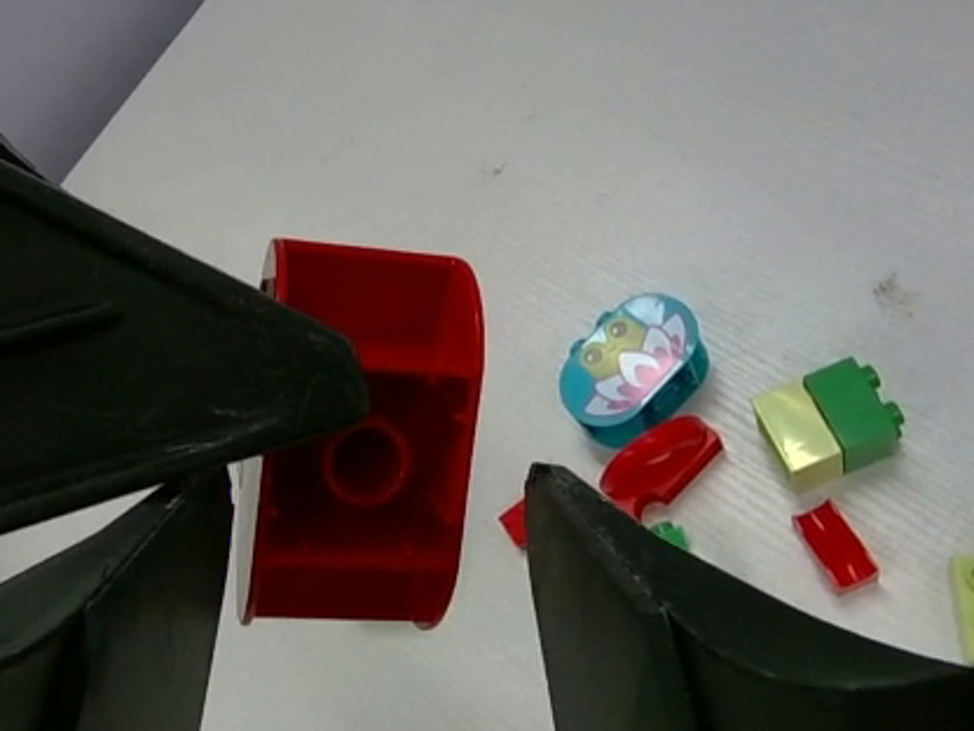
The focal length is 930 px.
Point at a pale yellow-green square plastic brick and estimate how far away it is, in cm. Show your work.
Position in the image: (790, 418)
Endpoints: (773, 389), (825, 483)
Size in pixels = √((825 − 773)² + (483 − 389)²) = 107 px
Real size ≈ 4.0 cm
Distance = focal length × real size / size in pixels = 930 × 4.0 / 107 = 34.8 cm
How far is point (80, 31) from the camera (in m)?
0.635
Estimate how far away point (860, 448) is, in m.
0.325
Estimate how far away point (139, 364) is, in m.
0.122
